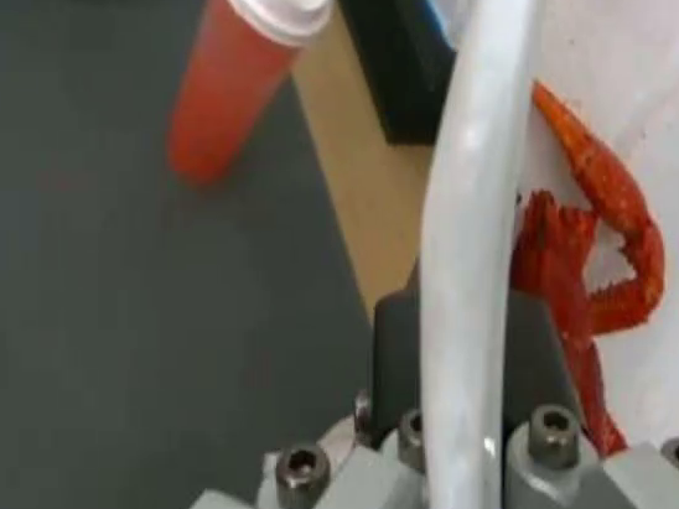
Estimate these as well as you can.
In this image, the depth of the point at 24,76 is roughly 531 millimetres.
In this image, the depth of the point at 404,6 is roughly 701 millimetres.
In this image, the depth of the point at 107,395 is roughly 465 millimetres.
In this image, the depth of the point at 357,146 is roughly 710 millimetres.
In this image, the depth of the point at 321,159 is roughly 670 millimetres.
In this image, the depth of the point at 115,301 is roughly 496 millimetres.
